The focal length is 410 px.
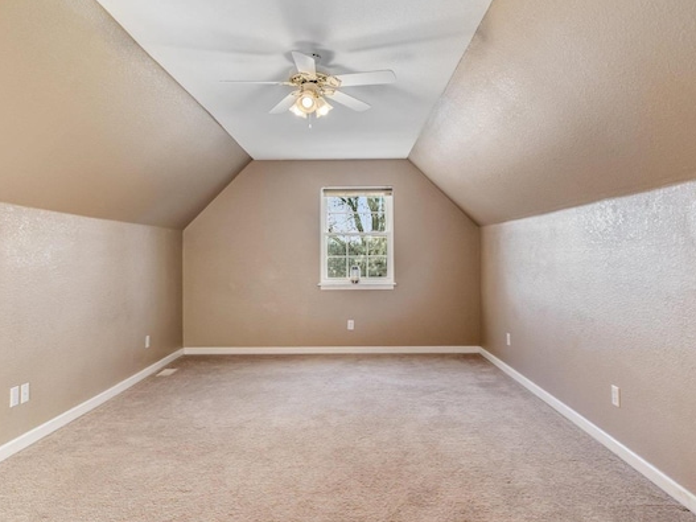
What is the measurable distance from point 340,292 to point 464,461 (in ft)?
9.74

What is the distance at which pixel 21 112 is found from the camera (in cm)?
206

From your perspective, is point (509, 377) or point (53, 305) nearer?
point (53, 305)

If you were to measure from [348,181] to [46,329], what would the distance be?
3450 millimetres

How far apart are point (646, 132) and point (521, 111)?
781 millimetres

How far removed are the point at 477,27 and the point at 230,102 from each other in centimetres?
186

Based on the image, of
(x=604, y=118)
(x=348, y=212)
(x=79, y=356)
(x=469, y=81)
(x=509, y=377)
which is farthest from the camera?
(x=348, y=212)

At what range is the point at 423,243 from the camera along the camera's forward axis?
16.8ft

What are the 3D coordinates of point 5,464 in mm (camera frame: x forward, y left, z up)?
(2341, 1997, -1188)

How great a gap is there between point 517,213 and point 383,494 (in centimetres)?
286

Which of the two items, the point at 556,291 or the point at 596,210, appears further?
the point at 556,291

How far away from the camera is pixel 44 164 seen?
8.05 feet

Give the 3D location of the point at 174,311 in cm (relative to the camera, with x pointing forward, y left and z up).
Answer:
(491, 210, -61)

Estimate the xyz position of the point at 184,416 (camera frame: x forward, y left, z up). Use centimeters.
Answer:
(309, 126, -120)

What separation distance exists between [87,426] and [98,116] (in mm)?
2141

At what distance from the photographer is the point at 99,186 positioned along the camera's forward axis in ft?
10.1

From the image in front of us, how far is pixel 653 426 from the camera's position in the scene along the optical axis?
216 cm

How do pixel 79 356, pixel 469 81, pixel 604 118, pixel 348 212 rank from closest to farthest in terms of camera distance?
pixel 604 118
pixel 469 81
pixel 79 356
pixel 348 212

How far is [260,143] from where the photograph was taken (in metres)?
4.32

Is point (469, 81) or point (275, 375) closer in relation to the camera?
point (469, 81)

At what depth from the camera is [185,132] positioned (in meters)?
3.35

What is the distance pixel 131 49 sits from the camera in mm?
2317

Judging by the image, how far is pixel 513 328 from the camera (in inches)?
163
